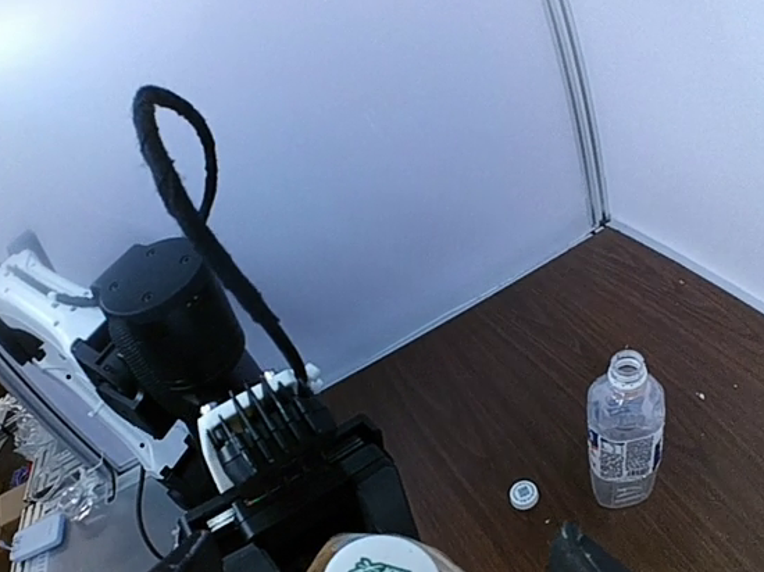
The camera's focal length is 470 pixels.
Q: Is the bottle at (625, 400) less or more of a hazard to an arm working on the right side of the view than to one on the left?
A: more
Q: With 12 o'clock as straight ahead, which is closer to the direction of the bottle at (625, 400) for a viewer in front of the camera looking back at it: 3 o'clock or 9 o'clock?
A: 9 o'clock
